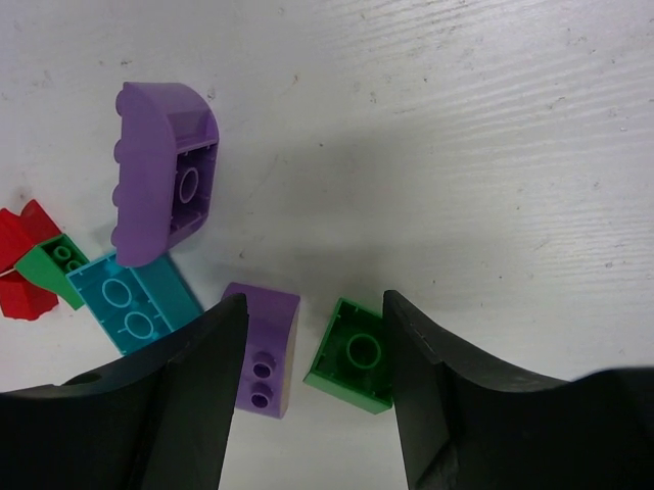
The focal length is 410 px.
After a left-right flip of the image, is the purple brick @ column 264, row 387 to the left or right of the green brick @ column 55, row 257?
Options: right | left
-> left
Which direction should the purple brick @ column 264, row 387 be nudged, right or left, to bring it sideways toward the green brick @ column 55, row 257 in the picture?
Options: right | left
-> left
If the photo is revealed on screen with a downward wipe, which of the green brick @ column 55, row 257 or the purple brick @ column 264, row 387 shows up first?
Options: the purple brick | the green brick
-> the green brick
